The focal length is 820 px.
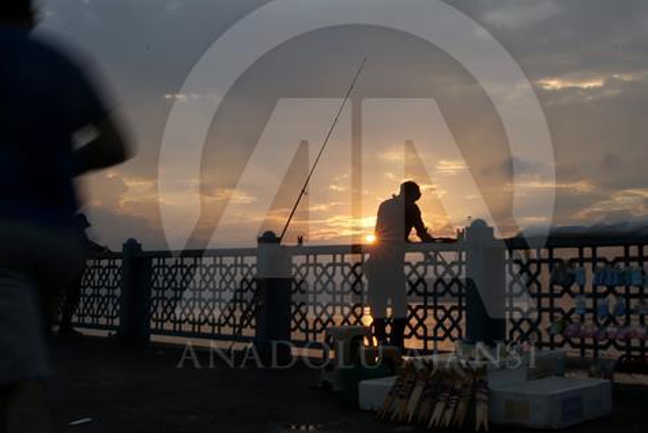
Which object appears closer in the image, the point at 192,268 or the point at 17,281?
the point at 17,281

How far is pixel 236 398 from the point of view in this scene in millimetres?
8524

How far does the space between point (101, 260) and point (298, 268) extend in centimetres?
601

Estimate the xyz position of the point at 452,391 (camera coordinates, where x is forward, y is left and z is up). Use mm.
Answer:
(6811, -1071, -1449)

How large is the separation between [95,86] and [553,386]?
17.5 feet

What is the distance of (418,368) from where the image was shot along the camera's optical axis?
7156 mm

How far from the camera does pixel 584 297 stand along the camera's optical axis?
376 inches

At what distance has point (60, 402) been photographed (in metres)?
8.23

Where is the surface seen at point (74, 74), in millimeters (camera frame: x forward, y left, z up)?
(2740, 829, 474)

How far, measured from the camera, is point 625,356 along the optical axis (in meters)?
9.27

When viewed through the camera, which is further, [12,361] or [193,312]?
[193,312]

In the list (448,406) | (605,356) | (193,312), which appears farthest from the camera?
(193,312)

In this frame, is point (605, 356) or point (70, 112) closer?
point (70, 112)

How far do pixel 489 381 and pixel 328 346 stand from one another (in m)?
2.98

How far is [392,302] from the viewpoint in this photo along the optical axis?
10702 millimetres

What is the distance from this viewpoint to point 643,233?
29.1ft

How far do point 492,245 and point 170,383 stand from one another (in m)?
4.23

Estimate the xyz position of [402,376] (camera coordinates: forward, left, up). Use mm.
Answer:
(7260, -695, -1410)

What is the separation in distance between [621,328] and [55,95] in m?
7.97

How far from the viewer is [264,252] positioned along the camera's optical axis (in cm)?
1266

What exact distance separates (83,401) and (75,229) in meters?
6.07

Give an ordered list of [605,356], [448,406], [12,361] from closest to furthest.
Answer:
[12,361] < [448,406] < [605,356]

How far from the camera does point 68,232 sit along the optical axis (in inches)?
107
